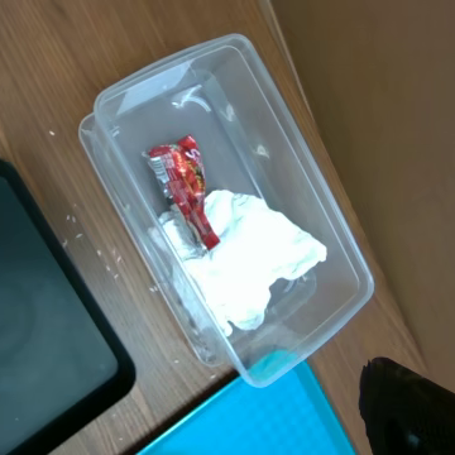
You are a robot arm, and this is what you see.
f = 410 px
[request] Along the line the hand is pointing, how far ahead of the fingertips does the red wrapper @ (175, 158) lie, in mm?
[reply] 382 mm.
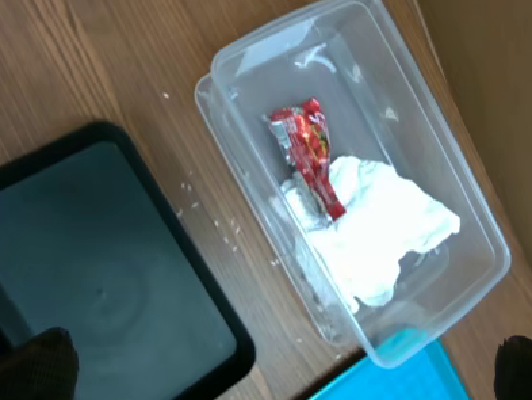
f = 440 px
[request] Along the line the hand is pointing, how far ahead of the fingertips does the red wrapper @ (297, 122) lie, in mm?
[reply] 382 mm.
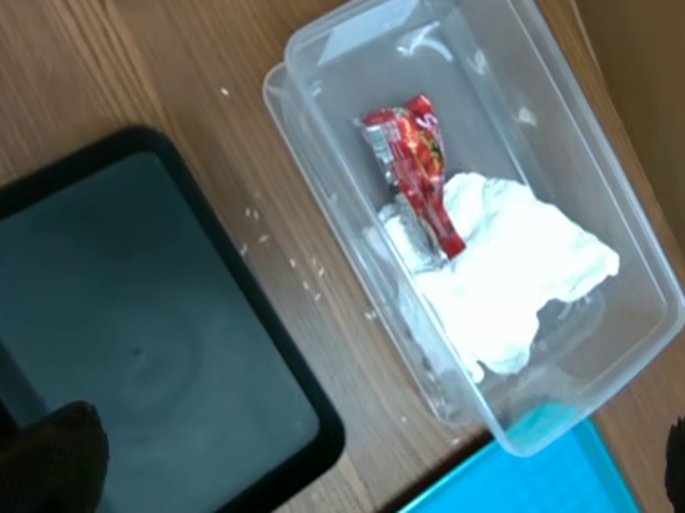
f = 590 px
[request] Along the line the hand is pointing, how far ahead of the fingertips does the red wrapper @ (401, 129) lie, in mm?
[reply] 381 mm.
